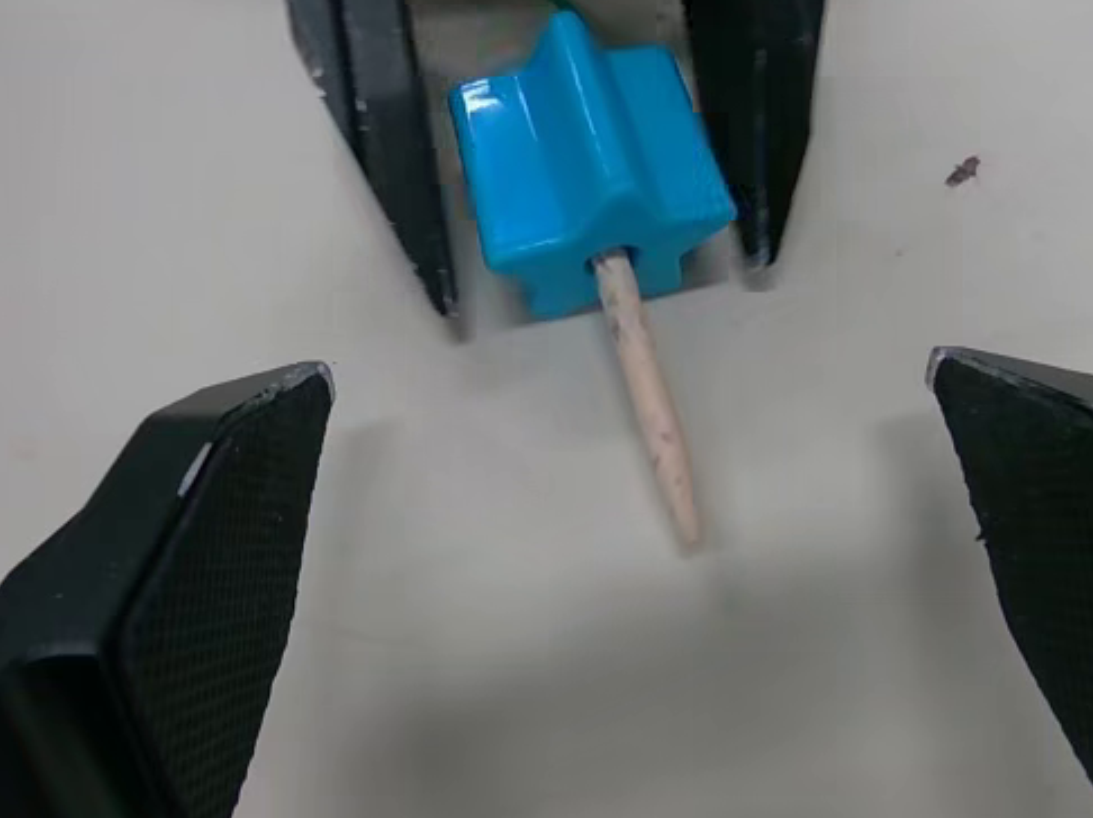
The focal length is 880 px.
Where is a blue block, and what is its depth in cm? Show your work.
Pixel: (592, 167)
Edges: (472, 204), (699, 117)
Span in the image = sqrt((699 - 472)^2 + (204 - 117)^2) = 243 px
True span: about 3.3 cm
Distance from the camera = focal length * true span / span in the image = 880 * 3.3 / 243 = 12.0 cm
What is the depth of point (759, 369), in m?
0.126
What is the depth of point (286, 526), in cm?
8.6
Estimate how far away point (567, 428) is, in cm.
12.3
